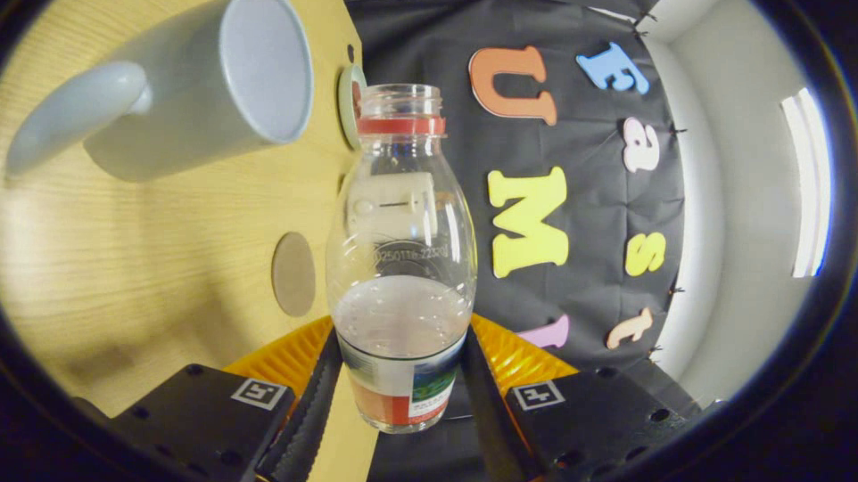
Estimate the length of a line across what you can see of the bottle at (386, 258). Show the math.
Actual size ≈ 5.5 cm
Edges: (326, 258), (475, 258)
Apparent size = 475 − 326 = 149 px
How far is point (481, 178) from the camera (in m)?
0.831
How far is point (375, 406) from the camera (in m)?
0.110
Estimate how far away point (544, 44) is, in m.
0.858
